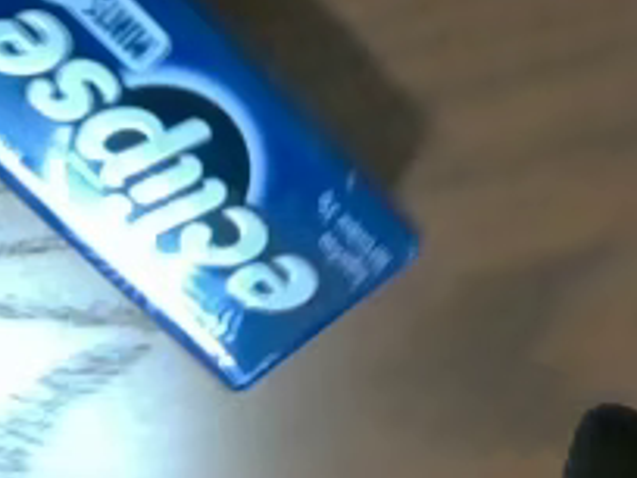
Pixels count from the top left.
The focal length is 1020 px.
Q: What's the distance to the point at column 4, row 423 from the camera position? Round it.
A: About 7 inches
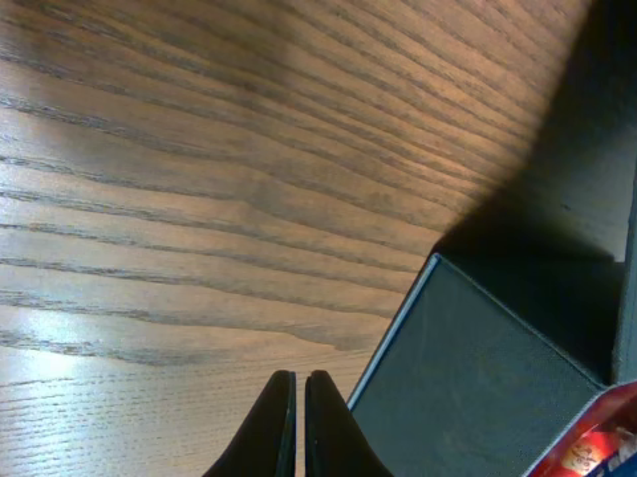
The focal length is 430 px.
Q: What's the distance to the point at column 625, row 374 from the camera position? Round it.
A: About 6 inches
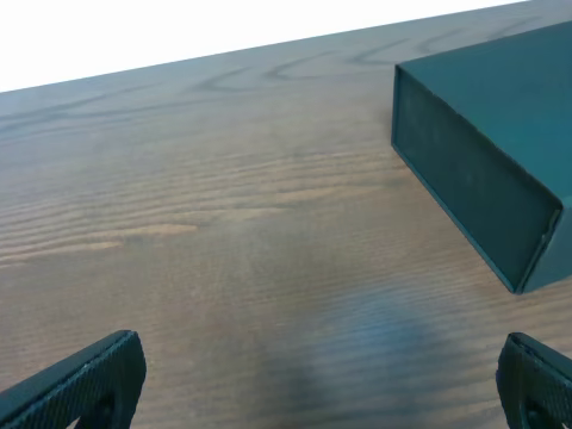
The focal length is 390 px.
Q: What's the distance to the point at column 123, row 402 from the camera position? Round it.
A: About 4 inches
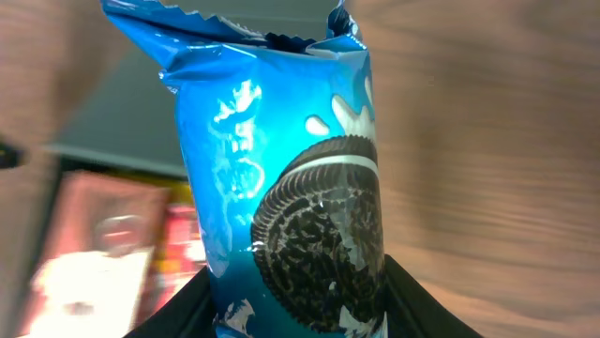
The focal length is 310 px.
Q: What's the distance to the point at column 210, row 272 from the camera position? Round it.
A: About 3 inches
